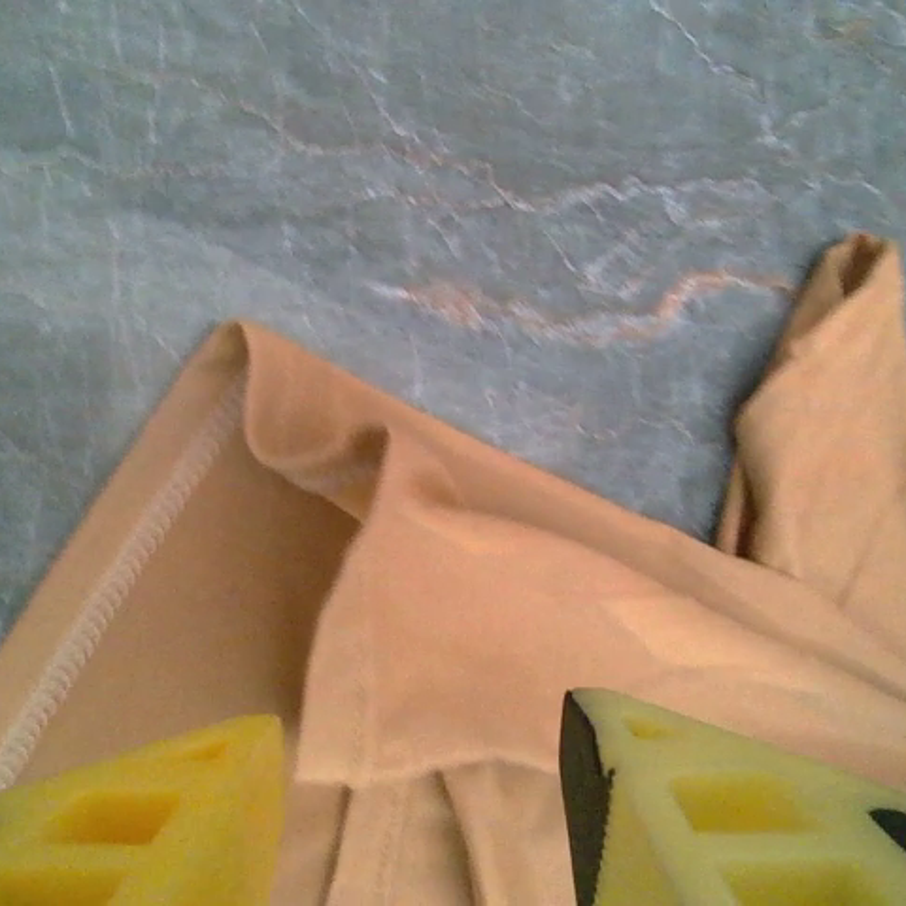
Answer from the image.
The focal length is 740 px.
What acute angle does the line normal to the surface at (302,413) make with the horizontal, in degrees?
87 deg
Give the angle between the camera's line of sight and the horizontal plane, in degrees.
60 deg
